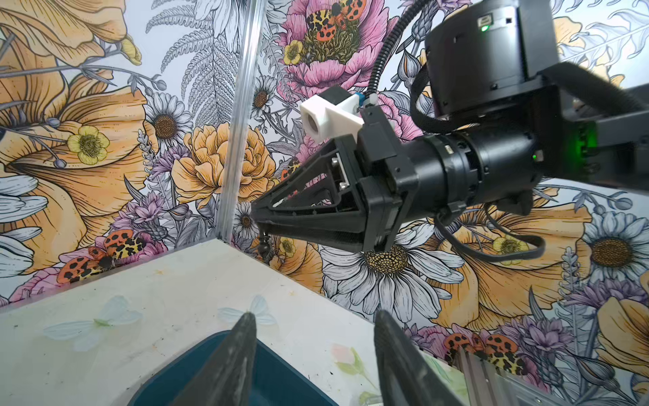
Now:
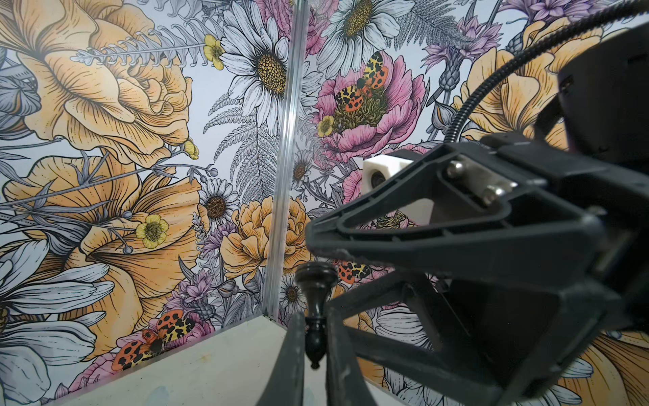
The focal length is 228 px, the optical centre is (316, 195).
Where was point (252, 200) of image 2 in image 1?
[206, 124]
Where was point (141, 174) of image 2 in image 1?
[66, 72]
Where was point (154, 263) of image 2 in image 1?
[95, 181]
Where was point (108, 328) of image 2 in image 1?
[47, 243]
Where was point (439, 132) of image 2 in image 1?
[402, 83]
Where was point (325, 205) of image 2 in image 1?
[285, 139]
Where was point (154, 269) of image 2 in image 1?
[96, 187]
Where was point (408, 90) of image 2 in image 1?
[382, 31]
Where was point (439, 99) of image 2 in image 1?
[408, 49]
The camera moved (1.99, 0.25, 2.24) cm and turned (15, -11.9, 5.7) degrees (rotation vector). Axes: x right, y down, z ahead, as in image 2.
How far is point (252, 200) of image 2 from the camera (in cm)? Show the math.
Same point in image 1: (206, 124)
Lens distortion: small
With the camera's turn undone = (206, 124) rotated by (-15, 11.9, -5.7) degrees = (260, 196)
Disparity in x = 260 - 252 = 8 px, too small to triangulate
Estimated depth ≈ 67.8 cm
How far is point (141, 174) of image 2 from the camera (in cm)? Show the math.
Same point in image 1: (66, 72)
Lens distortion: small, but non-square pixels can throw off triangulation
Estimated depth ≈ 45.8 cm
